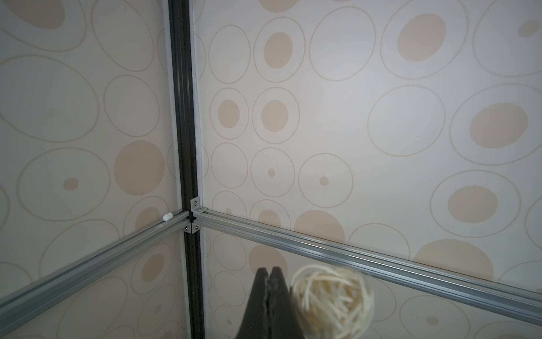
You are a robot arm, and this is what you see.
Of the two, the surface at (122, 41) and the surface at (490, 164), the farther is the surface at (122, 41).
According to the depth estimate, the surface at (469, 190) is 29.1 centimeters from the camera.
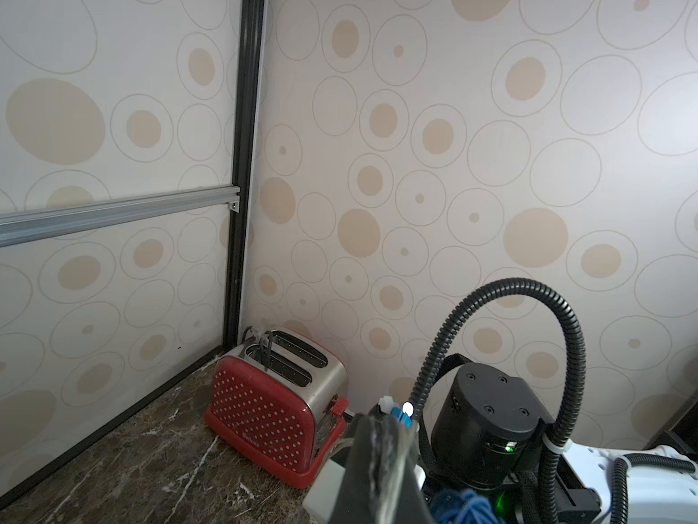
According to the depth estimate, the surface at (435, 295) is 64.2 centimeters from the camera.
